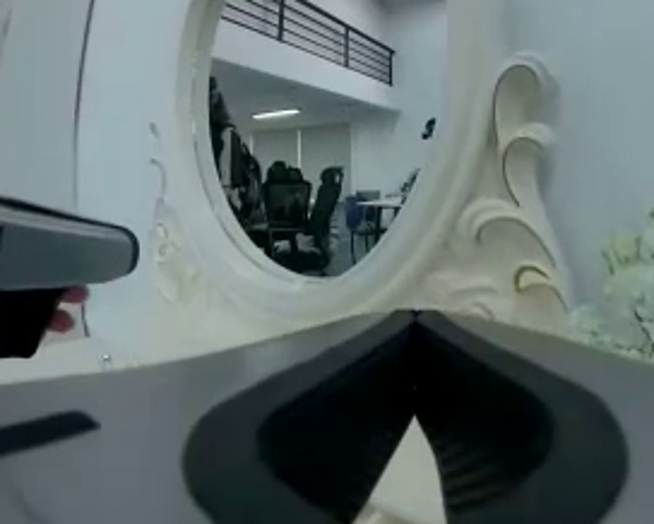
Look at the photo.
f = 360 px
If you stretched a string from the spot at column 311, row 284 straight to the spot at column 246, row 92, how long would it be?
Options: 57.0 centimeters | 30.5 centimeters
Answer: 30.5 centimeters
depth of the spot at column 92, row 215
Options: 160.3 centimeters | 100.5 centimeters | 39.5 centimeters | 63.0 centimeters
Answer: 100.5 centimeters
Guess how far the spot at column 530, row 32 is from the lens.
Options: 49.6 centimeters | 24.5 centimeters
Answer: 24.5 centimeters
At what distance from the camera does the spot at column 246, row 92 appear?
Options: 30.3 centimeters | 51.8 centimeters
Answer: 51.8 centimeters
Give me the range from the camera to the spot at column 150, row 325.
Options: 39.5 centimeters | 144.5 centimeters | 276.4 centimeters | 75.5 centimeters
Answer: 75.5 centimeters
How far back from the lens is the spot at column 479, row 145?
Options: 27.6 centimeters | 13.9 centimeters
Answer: 27.6 centimeters
